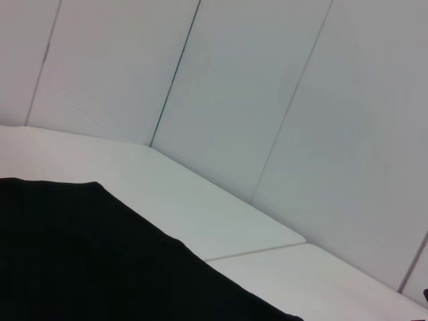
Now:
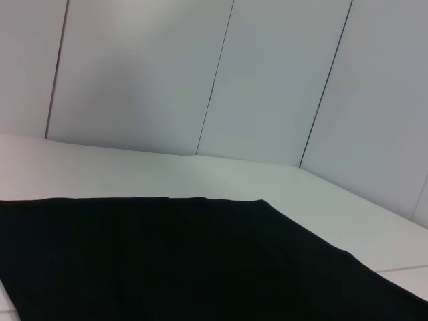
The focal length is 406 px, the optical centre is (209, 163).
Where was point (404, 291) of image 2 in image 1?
[229, 282]
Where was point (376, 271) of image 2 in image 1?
[206, 260]
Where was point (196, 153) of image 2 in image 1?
[26, 124]
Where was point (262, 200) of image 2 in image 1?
[96, 182]
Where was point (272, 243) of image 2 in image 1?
[94, 233]
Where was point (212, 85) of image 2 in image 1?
[48, 44]
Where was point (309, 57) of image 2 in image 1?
[164, 30]
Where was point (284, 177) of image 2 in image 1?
[130, 157]
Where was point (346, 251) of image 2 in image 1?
[178, 240]
